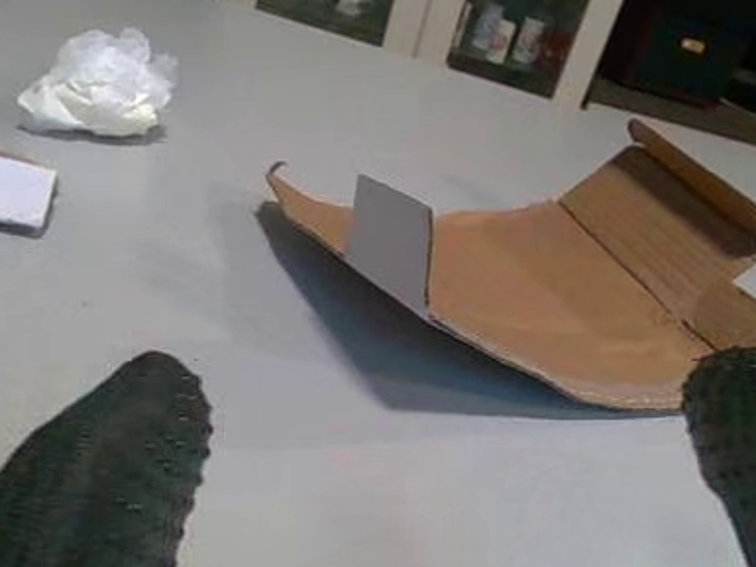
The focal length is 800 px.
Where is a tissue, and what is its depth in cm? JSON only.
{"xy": [105, 85], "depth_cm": 32.9}
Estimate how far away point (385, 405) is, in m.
0.233
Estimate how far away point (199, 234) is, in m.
0.293
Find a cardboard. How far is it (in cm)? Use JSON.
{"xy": [599, 289], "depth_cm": 33.9}
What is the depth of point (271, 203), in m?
0.332
